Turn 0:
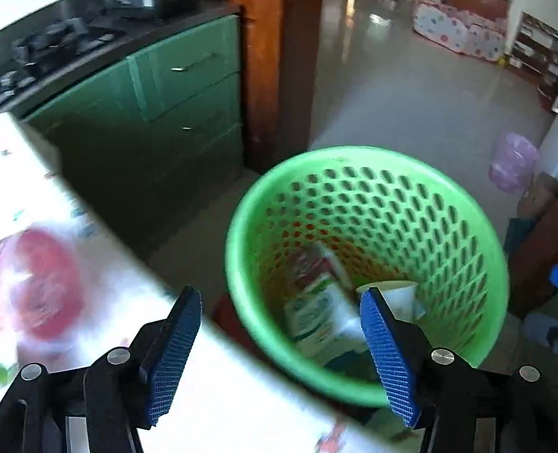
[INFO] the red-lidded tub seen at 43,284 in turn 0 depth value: 0.184 metres
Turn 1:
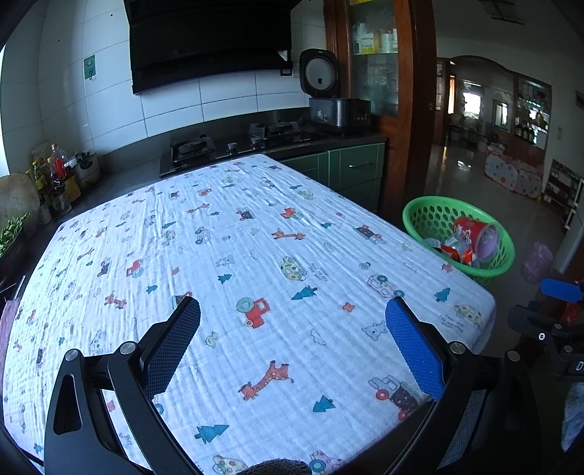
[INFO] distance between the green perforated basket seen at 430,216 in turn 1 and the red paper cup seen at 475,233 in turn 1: 0.144 metres
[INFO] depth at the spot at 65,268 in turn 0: 0.205 metres
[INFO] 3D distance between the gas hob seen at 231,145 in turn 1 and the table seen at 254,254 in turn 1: 0.714 metres
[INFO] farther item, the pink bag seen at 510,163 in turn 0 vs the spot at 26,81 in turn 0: the pink bag seen at 510,163 in turn 0
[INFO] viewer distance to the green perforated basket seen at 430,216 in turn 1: 0.499 metres
